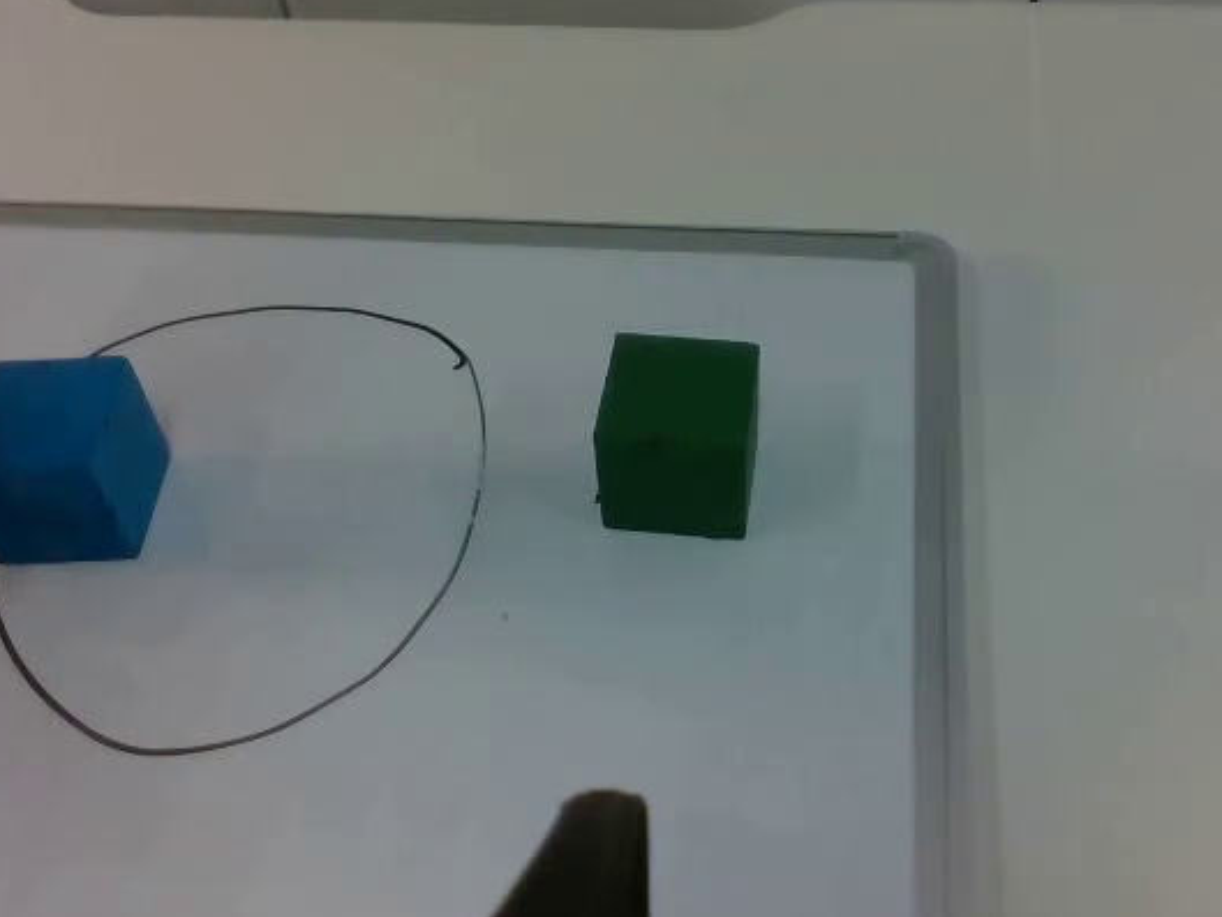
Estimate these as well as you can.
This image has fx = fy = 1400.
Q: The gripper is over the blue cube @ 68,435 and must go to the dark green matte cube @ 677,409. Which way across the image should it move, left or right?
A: right
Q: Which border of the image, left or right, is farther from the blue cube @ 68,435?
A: right
